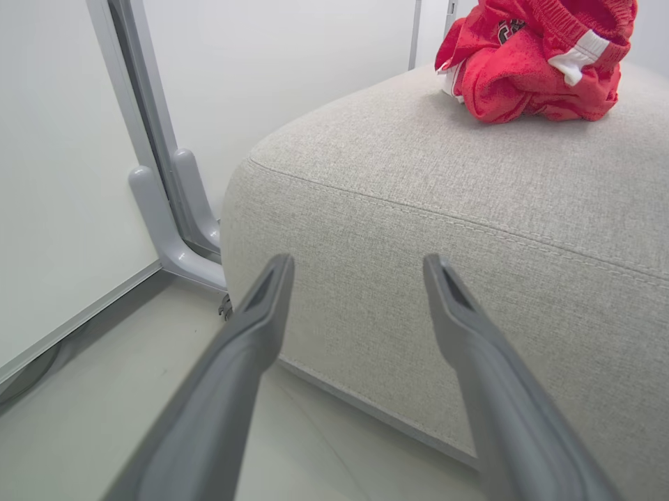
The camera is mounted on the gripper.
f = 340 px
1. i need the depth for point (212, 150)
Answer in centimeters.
64.8
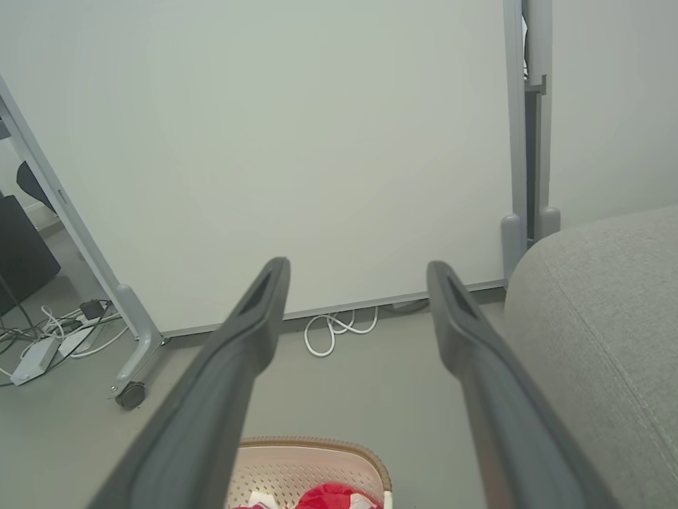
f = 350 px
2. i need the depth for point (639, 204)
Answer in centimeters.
66.7
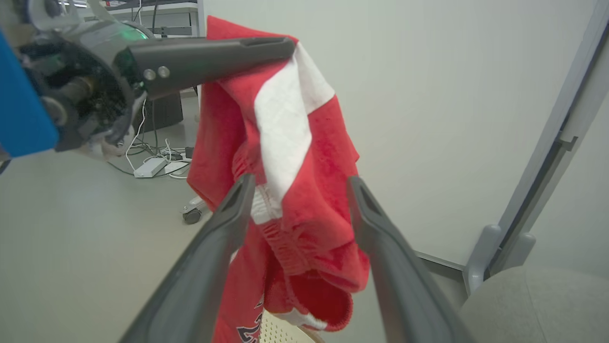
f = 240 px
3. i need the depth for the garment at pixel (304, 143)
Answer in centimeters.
11.6
